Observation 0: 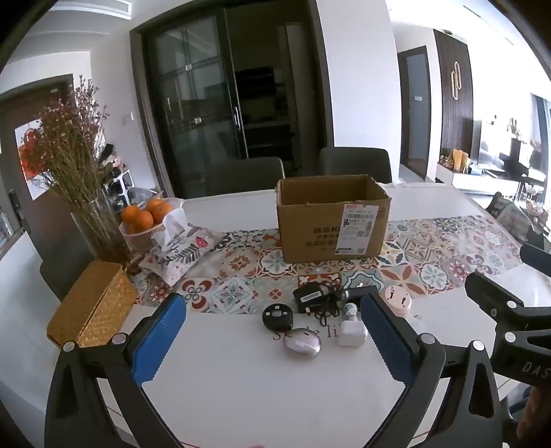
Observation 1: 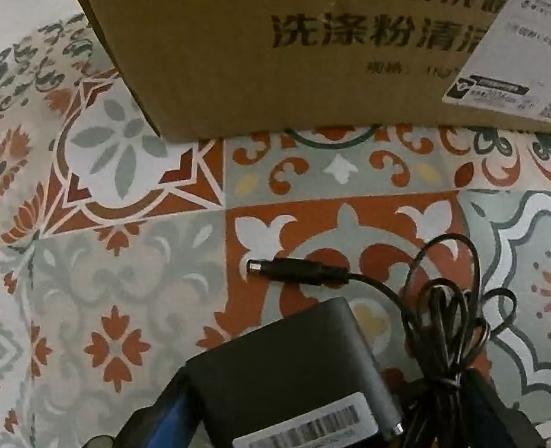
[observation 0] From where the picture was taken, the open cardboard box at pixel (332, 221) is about 407 mm away.
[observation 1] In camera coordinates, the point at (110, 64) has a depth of 186 mm.
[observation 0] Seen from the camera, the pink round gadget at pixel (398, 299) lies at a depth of 320 mm.
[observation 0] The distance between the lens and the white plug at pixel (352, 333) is 282 mm.
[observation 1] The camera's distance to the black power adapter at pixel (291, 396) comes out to 86 mm.
